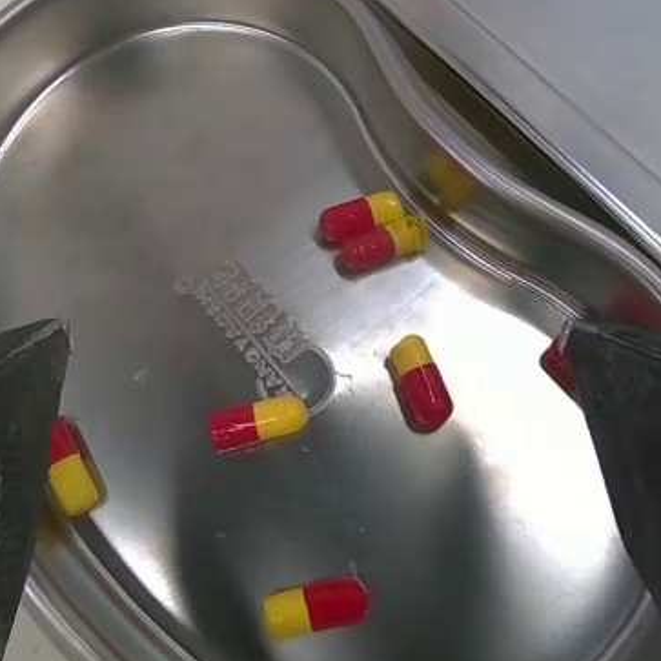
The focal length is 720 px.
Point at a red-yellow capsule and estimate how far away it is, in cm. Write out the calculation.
Location: (281, 416)
Opposite edges: (211, 433), (306, 410)
Size in the image = √((306 - 211)² + (433 - 410)²) = 98 px
Actual size ≈ 2.0 cm
Distance from the camera = focal length · actual size / size in the image = 720 · 2.0 / 98 = 14.7 cm
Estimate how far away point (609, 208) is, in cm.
12.9
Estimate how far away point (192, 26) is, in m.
0.18
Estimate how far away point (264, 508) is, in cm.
14.1
